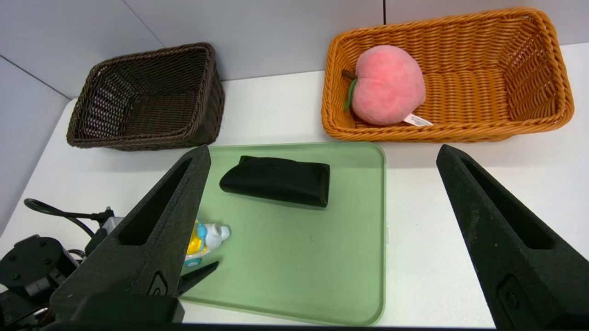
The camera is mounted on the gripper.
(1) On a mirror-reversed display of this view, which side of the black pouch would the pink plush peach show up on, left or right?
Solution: left
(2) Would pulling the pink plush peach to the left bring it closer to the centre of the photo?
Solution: yes
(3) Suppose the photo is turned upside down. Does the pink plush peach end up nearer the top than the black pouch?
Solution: no
